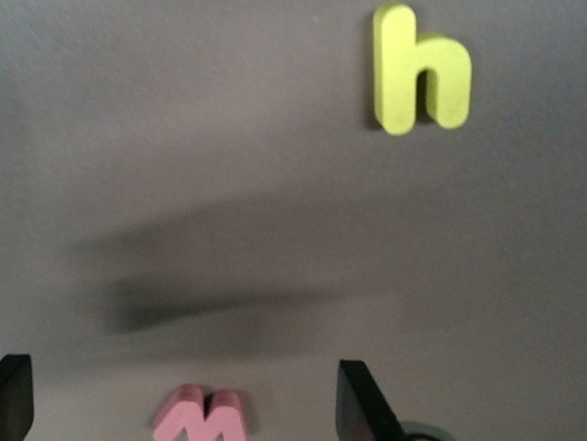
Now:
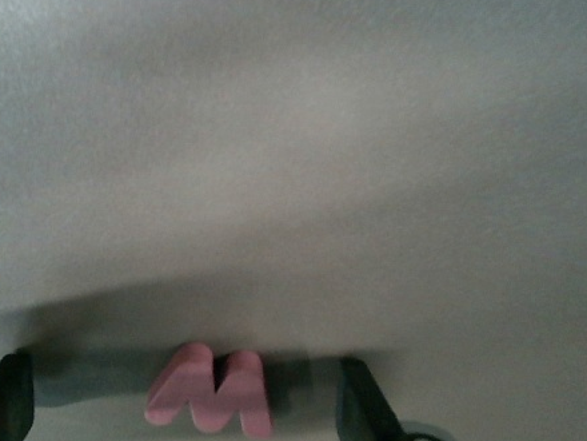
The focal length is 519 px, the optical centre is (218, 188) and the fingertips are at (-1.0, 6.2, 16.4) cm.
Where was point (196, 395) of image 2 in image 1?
[190, 423]
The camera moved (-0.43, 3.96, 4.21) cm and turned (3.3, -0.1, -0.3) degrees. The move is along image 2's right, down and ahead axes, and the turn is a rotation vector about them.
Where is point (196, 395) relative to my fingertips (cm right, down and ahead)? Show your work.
Match in image 1: (190, 423)
Lens distortion: small
Without the rotation = (190, 423) rotated by (-3.3, 0.1, 0.3) degrees = (189, 460)
Shift in y = 460 - 395 = 65 px
Pixels from centre = 460 - 188 = 272 px
Depth = (focal length · move down - pixels from centre · move ahead) / shift = (519 · 3.96 - 272 · 4.21) / 65 = (2055.24 - 1145.12) / 65 = 910.12 / 65 = 14.0 cm
Right of the camera = (x - centre x) · depth / focal length = (196 - 218) · 14.0 / 519 = -0.6 cm
Down from the camera = (y - centre y) · depth / focal length = (395 - 188) · 14.0 / 519 = 5.6 cm
From the fingertips = (right, down, depth) - fingertips = (-0.6, 5.6, 14.0) - (-1.0, 6.2, 16.4) = (0.4, -0.6, -2.4) cm
Between the fingers? yes
